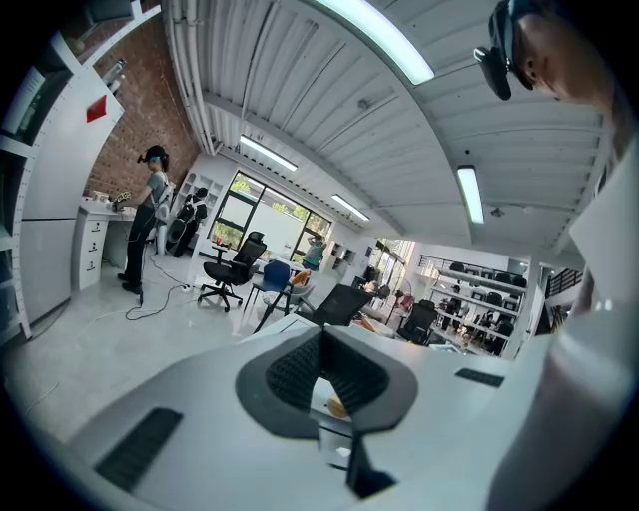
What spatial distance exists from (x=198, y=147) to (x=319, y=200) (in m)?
3.535

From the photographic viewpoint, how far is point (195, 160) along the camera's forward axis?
2650mm

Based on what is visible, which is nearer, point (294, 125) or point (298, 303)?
point (298, 303)

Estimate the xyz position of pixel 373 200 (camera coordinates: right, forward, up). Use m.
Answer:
(1.296, 3.386, 1.311)

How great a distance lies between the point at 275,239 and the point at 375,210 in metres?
2.806

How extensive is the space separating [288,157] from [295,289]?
9.138 feet

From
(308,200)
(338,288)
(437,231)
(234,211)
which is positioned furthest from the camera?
(308,200)

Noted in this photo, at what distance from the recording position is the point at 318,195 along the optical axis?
435.6 cm

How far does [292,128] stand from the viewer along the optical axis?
203.6cm

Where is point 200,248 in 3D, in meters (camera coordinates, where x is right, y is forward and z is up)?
(-2.783, 2.976, 0.155)

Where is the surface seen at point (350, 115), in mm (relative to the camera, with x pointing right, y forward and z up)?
(393, 1481, 1764)

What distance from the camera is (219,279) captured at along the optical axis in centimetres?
158.9

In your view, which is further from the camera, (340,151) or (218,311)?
(340,151)

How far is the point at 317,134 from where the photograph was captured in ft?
6.646

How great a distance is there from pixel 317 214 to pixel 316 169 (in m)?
1.644

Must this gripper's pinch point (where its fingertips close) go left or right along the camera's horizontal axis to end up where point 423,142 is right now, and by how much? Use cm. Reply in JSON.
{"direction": "right", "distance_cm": 127.6}

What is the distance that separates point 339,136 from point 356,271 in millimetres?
3858

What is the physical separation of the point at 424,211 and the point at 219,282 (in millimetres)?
3918

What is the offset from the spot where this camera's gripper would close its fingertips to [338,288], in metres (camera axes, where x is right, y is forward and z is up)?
(0.151, 1.120, -0.233)

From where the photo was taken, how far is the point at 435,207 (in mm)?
2449

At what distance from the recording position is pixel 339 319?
139.5 centimetres

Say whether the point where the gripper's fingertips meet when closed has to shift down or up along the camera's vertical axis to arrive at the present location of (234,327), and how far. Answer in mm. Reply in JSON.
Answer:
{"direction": "down", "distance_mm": 773}

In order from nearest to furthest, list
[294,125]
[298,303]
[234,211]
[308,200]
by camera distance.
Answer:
[298,303] < [294,125] < [234,211] < [308,200]

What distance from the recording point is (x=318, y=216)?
4.587 meters

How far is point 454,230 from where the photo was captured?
277.6cm

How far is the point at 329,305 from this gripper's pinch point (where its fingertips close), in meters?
1.244

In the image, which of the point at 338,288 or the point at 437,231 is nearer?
the point at 338,288
